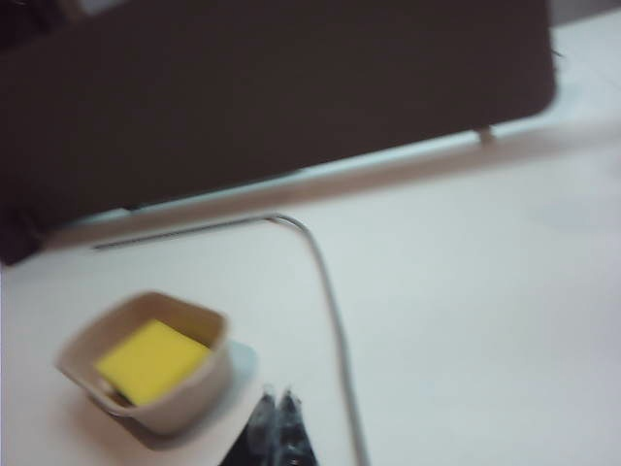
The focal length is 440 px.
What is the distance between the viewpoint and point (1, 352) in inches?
22.50

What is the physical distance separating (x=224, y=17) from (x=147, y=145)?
0.28m

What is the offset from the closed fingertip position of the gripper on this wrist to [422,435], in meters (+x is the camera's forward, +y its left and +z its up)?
(0.182, -0.076, -0.090)

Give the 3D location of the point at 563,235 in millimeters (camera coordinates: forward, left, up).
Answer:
(400, -223, -3)

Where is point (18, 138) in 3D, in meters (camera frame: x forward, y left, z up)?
(0.850, 0.570, 0.179)

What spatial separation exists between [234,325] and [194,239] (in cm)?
27.7

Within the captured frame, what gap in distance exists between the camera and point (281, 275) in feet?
1.66

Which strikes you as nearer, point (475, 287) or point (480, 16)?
point (475, 287)

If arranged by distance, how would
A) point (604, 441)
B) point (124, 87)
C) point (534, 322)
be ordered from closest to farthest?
point (604, 441) → point (534, 322) → point (124, 87)

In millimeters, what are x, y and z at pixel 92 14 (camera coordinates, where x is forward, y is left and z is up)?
(668, 337, 328)

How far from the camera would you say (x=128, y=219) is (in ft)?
2.94

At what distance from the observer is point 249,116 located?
702 millimetres

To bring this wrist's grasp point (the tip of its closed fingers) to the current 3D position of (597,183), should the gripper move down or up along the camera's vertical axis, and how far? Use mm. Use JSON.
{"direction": "up", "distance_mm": 86}

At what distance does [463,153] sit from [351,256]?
0.853 feet

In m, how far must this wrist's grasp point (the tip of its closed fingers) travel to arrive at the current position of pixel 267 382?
0.28

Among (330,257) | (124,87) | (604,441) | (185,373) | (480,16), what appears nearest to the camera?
(604,441)

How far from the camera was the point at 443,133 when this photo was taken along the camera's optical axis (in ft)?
2.10

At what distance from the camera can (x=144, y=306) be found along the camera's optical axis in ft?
1.53

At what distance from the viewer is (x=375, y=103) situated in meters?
0.64

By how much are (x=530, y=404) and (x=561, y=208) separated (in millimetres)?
236

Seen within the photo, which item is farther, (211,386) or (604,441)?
(211,386)

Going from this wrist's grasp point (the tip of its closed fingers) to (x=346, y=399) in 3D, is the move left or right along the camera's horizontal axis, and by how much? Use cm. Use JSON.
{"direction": "right", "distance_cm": 3.1}

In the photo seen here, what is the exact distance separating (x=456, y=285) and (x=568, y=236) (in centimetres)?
11.1

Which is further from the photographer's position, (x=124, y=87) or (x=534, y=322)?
(x=124, y=87)

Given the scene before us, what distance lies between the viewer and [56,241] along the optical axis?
928mm

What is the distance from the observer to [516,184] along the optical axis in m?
0.51

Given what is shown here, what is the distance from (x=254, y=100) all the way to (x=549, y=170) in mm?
424
